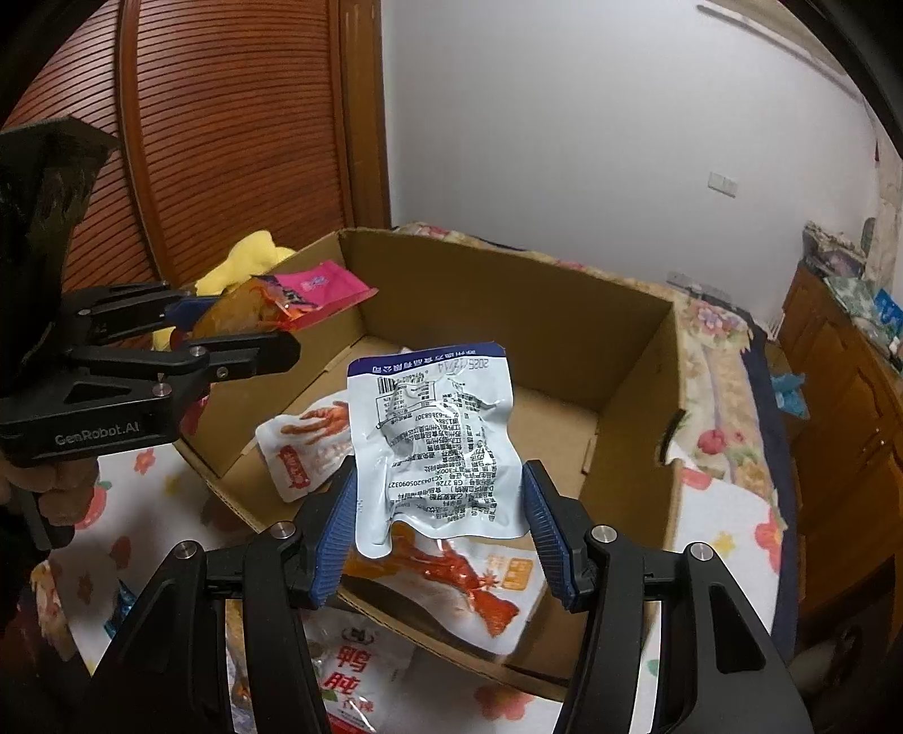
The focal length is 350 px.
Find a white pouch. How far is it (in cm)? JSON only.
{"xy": [437, 457], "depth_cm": 11.2}
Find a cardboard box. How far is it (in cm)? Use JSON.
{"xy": [591, 345], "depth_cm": 25.8}
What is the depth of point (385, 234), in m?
0.29
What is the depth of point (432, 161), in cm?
184.6
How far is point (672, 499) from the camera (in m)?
0.10
